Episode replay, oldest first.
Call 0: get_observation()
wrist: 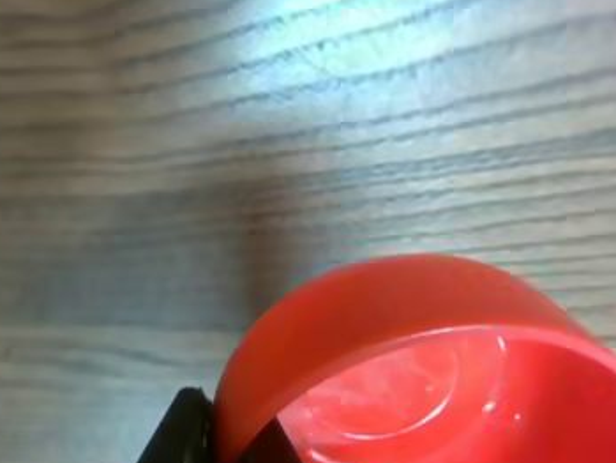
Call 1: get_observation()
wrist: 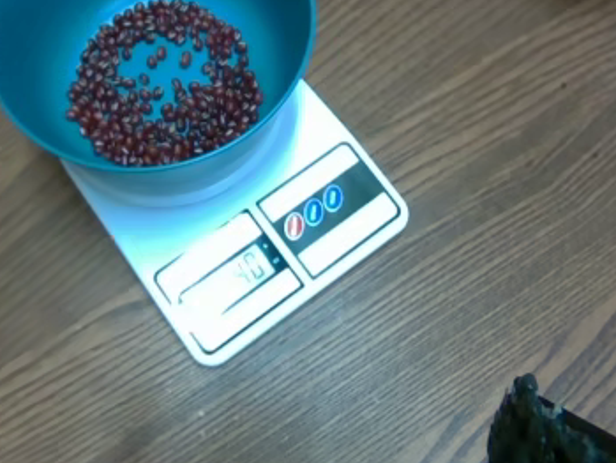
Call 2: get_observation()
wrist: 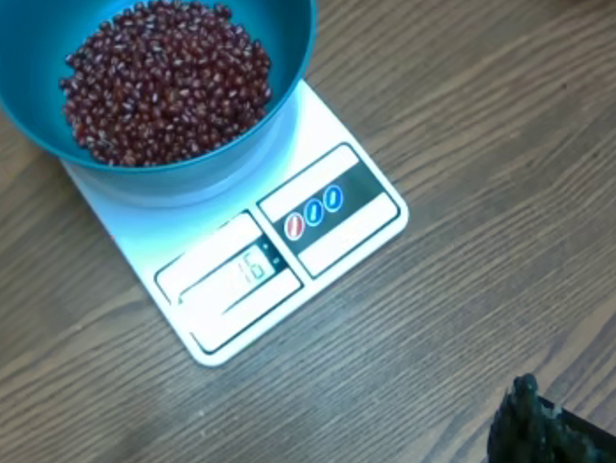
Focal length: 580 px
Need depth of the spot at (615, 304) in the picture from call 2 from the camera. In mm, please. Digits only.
358
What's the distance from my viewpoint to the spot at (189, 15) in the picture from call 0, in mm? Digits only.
143
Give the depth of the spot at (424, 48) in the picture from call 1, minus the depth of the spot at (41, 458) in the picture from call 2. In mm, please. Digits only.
94
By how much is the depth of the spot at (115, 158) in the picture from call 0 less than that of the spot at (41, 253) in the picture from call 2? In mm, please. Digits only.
186
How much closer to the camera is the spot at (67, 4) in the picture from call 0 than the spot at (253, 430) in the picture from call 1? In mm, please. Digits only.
185
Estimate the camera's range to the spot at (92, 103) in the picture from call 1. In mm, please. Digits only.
320
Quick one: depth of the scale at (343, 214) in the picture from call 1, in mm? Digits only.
342
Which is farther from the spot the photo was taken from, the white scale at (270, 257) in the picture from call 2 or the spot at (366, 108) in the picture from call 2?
spot at (366, 108) in the picture from call 2
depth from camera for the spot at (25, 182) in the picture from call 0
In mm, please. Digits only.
150
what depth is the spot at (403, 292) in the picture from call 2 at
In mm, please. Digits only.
350
